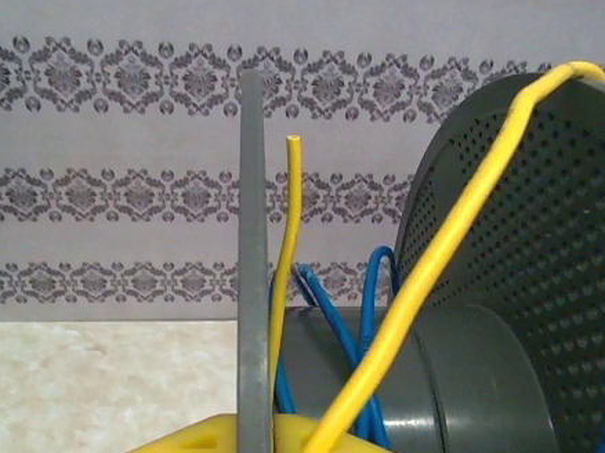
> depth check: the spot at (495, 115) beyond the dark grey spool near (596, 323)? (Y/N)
Y
